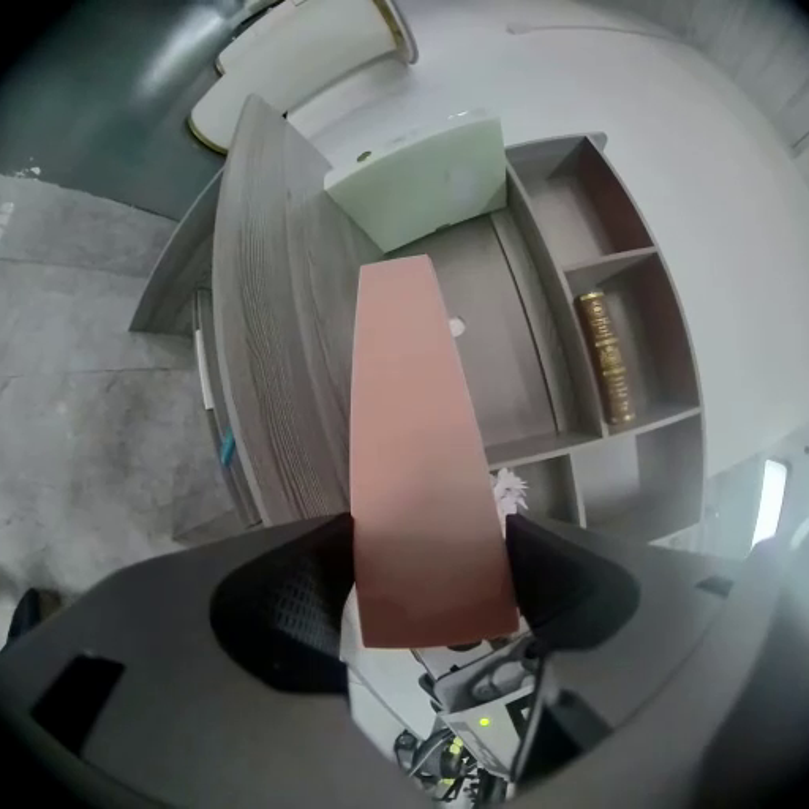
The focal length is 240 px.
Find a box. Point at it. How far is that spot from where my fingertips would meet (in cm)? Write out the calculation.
Where the fingertips would meet: pixel (444, 512), depth ≈ 11.0 cm
Box: pixel (410, 443), depth ≈ 10.1 cm
Forward = object depth - fingertip depth = 10.1 - 11.0 = -0.9 cm
Right of the fingertips ≈ -1.6 cm
Down from the fingertips ≈ -3.6 cm
Distance = √(forward² + right² + down²) = √((-0.9)² + (-1.6)² + (-3.6)²) = 4.0 cm
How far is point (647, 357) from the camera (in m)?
0.42
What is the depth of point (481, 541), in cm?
8.2
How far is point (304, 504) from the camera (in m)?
0.18
